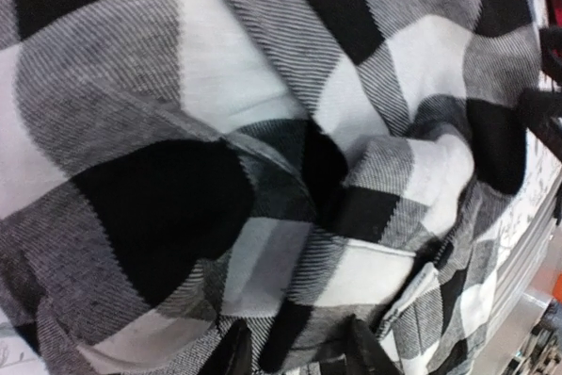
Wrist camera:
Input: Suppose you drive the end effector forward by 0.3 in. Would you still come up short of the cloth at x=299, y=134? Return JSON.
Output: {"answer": true}
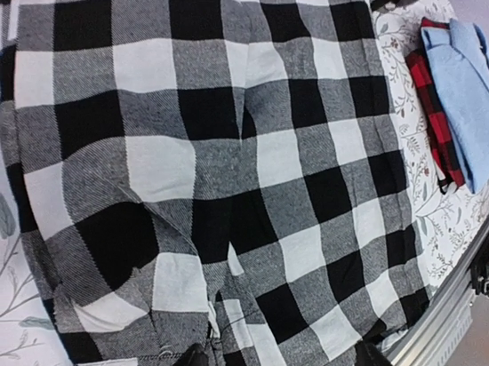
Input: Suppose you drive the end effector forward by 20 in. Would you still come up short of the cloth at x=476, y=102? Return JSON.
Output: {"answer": false}
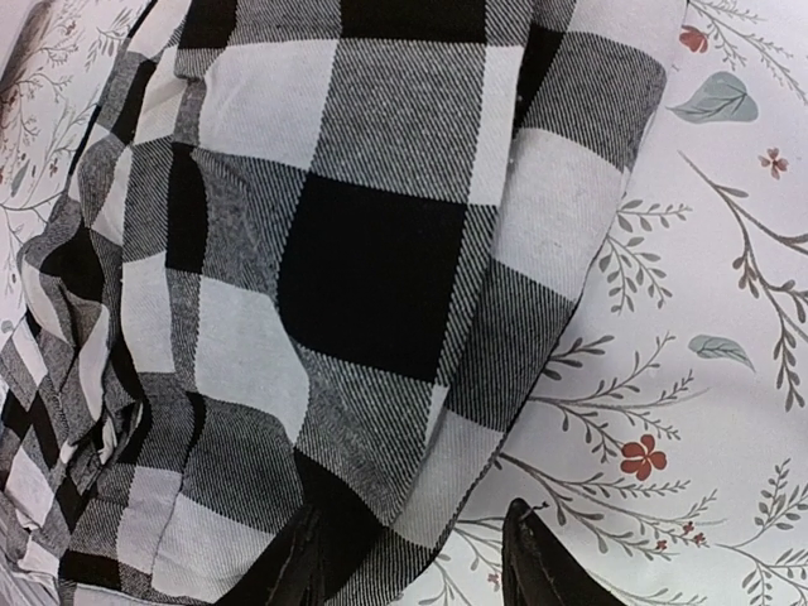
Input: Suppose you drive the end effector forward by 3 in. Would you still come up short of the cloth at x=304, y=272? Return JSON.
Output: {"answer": false}
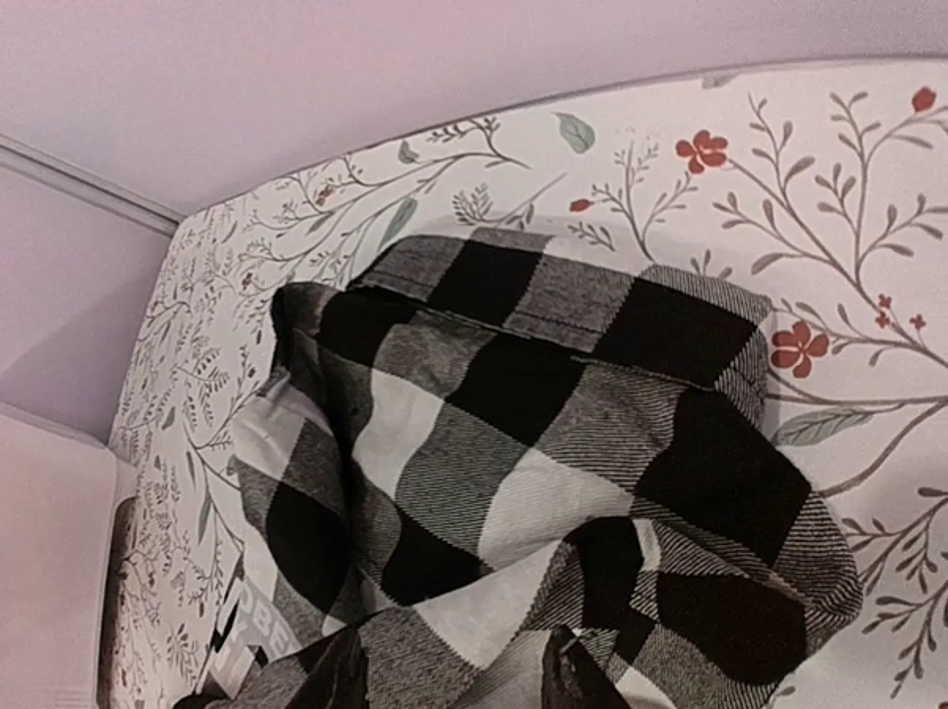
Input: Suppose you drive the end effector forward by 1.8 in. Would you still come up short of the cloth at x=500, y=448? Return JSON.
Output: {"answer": true}
